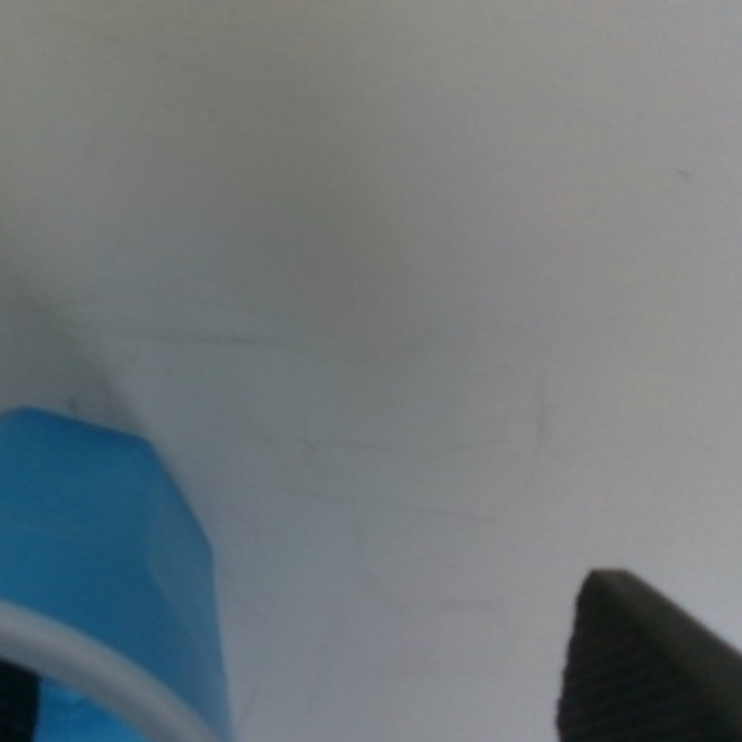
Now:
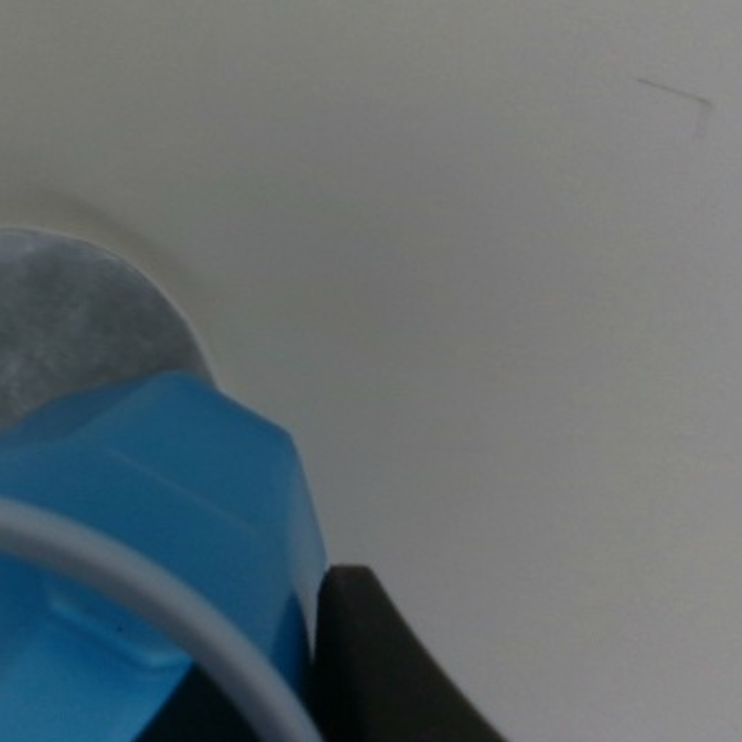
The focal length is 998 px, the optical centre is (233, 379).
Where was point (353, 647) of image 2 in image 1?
on the gripper
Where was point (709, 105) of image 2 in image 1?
out of view
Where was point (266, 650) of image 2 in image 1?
on the gripper
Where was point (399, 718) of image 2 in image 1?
on the gripper
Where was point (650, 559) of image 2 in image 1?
out of view
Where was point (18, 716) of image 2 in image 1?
out of view
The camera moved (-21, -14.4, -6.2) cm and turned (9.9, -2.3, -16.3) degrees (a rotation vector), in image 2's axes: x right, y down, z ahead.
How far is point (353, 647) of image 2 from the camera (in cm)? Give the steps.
Match in image 1: it moves with the camera, so can't triangulate
Estimated depth ≈ 9.5 cm
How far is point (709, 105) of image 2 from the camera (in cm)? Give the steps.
Match in image 1: out of view, so can't triangulate
Estimated depth ≈ 19.0 cm
